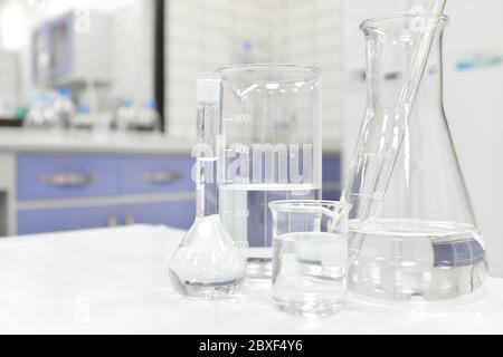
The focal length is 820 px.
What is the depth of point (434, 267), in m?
0.508
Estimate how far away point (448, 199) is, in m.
0.541
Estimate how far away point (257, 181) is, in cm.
58.1
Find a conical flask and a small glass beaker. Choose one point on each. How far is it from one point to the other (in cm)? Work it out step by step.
Conical flask: pixel (410, 176), depth ≈ 53.1 cm
Small glass beaker: pixel (310, 256), depth ≈ 48.6 cm
Offset in the image plane ≈ 8.3 cm
Depth offset = 53.1 − 48.6 = 4.5 cm
Total distance = √(offset in the image plane² + depth offset²) = √(8.3² + 4.5²) = 9.4 cm
